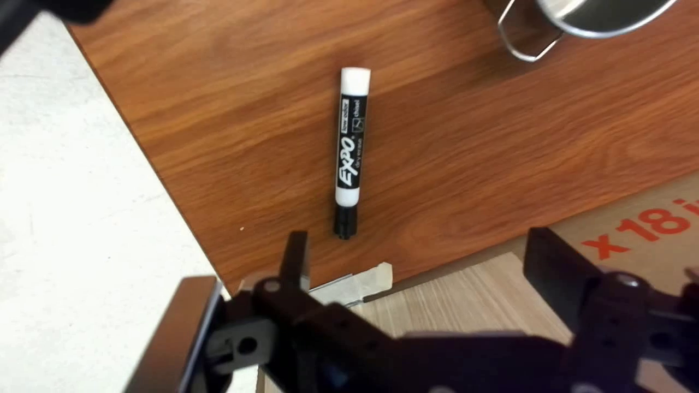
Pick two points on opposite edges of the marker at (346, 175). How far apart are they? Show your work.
Actual size ≈ 11.9 cm
Opposite edges: (341, 238), (356, 67)
Size in the image = √((356 - 341)² + (238 - 67)²) = 172 px
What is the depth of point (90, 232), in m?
1.027
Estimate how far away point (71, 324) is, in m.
1.137
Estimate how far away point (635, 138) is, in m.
0.298
